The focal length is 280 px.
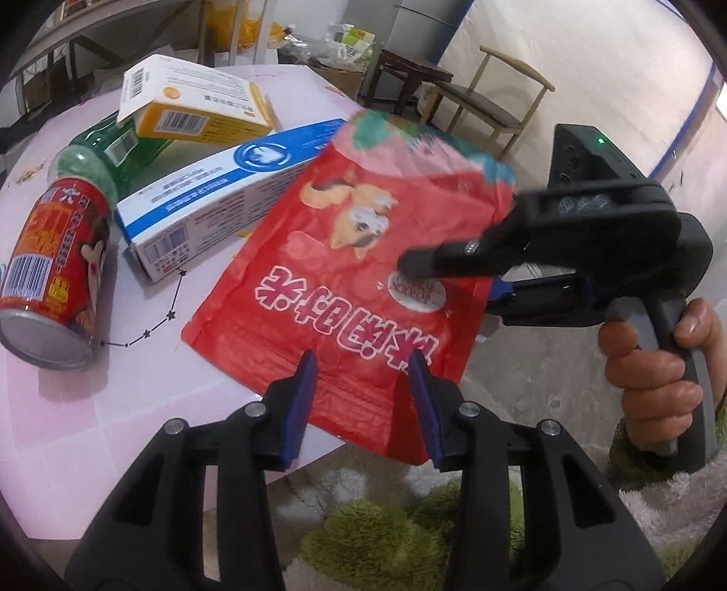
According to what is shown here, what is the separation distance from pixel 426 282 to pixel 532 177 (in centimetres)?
153.7

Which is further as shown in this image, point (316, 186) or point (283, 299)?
point (316, 186)

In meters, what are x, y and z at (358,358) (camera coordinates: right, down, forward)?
(-0.003, 0.034, 0.137)

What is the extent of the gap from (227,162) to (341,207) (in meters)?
0.081

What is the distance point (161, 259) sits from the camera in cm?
12.2

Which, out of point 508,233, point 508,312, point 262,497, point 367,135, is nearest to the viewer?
point 262,497

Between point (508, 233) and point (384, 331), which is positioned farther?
point (384, 331)

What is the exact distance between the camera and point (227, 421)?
2.74 inches

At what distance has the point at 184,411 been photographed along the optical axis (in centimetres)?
10.2

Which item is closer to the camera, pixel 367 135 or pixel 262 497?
pixel 262 497

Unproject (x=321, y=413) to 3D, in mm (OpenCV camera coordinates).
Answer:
(-21, 59, 122)

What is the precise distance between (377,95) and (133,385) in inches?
74.01

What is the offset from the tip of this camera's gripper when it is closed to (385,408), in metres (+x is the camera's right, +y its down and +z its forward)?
(0.010, 0.023, -0.003)

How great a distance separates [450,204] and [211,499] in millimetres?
217

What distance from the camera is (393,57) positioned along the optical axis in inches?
42.66

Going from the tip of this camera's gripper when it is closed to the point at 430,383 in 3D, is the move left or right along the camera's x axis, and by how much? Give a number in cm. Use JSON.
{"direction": "right", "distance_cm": 2.4}

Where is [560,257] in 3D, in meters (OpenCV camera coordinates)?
(0.087, -0.014, 0.102)

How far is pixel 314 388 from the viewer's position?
0.109 m

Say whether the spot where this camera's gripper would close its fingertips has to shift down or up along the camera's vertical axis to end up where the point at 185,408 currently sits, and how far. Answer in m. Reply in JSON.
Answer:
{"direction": "down", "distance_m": 0.021}

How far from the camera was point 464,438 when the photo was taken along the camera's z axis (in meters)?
0.068

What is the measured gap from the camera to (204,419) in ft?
0.341

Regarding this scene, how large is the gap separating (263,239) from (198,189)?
0.051 m

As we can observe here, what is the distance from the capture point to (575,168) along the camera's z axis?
0.409 ft

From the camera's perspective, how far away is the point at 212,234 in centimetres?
14.6

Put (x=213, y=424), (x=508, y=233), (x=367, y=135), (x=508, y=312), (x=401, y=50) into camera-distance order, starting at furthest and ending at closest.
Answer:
(x=401, y=50), (x=367, y=135), (x=508, y=312), (x=508, y=233), (x=213, y=424)

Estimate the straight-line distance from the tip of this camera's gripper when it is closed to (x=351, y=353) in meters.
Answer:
0.010

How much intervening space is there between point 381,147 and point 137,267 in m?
0.186
